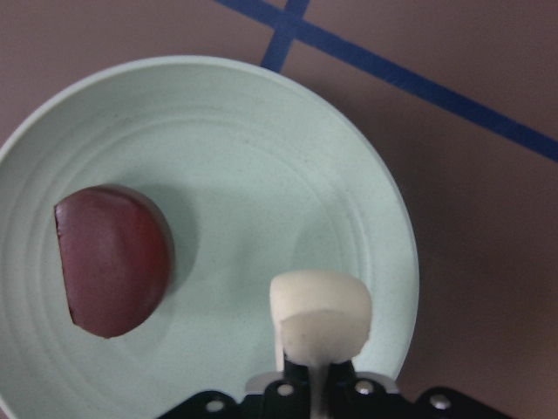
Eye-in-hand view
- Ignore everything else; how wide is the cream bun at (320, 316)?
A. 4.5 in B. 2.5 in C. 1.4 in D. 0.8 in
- C
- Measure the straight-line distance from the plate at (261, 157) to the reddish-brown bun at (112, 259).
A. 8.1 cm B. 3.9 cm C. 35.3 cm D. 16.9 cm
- A
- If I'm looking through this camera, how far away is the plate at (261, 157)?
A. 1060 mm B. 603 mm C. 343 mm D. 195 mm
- D
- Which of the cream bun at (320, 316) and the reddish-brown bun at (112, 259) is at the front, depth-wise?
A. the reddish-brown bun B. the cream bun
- B
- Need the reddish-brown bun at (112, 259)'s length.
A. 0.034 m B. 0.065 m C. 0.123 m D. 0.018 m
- B
